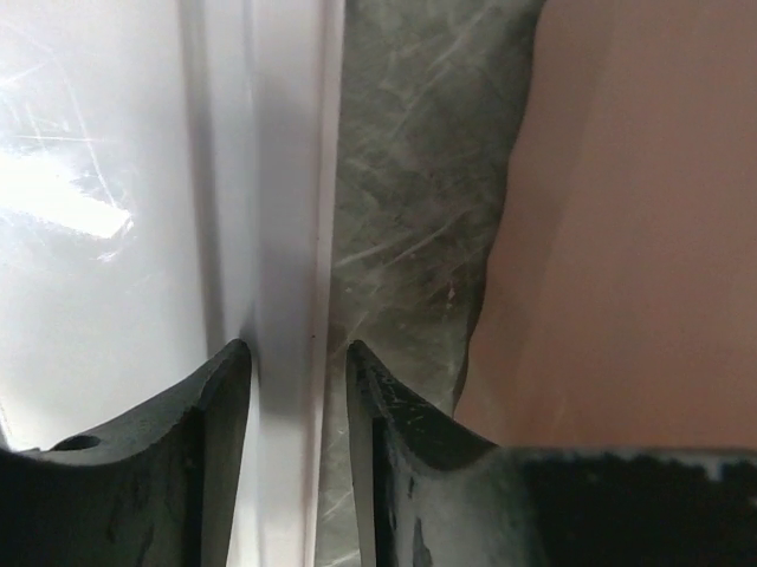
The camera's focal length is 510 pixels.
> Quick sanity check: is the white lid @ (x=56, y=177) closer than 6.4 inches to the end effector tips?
Yes
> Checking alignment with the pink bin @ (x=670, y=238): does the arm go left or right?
Right
